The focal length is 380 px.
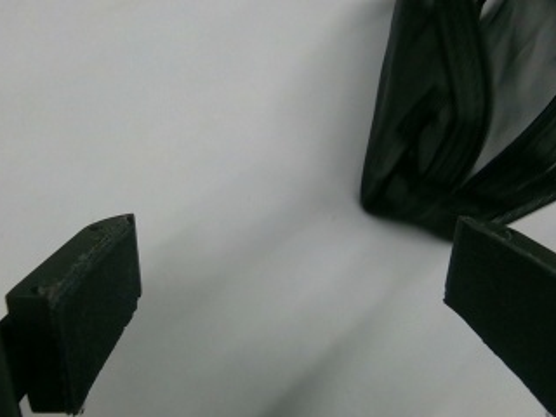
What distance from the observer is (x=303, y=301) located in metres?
0.150

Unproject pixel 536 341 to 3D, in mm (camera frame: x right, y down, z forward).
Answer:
(48, 25, 73)

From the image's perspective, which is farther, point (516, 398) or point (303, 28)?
point (303, 28)

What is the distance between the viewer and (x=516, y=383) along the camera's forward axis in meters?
0.143

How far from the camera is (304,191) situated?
17.7 cm

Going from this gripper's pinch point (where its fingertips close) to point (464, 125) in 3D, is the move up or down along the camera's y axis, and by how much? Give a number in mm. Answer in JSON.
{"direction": "up", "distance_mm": 36}

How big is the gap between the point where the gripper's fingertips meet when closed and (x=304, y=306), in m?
0.047

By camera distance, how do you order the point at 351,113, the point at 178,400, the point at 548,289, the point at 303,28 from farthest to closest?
the point at 303,28
the point at 351,113
the point at 178,400
the point at 548,289

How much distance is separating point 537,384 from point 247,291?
9.8 centimetres

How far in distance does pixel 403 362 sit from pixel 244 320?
6.2 centimetres

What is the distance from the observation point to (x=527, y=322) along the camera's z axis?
0.074 meters

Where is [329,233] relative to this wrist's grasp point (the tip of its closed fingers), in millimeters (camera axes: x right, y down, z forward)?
(18, 4, 53)

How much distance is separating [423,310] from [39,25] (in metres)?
0.264

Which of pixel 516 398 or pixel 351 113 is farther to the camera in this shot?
pixel 351 113

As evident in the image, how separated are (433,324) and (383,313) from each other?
20 millimetres

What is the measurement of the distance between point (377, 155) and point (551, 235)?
9.6 cm

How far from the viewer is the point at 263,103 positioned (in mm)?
206

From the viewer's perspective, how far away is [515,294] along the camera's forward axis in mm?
77

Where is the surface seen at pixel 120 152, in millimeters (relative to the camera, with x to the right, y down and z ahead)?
(-76, -27, 178)

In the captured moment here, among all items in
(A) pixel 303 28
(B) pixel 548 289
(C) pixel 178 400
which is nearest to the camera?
(B) pixel 548 289

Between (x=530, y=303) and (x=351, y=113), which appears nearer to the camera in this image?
(x=530, y=303)

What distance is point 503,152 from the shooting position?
5.34 inches

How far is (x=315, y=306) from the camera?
0.490 ft

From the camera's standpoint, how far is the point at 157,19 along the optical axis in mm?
237

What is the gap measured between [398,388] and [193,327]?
0.255 ft

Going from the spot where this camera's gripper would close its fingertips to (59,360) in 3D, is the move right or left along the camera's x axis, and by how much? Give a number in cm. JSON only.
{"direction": "left", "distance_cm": 4.2}

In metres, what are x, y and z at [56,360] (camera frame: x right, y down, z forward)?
(-0.038, 0.026, 0.062)
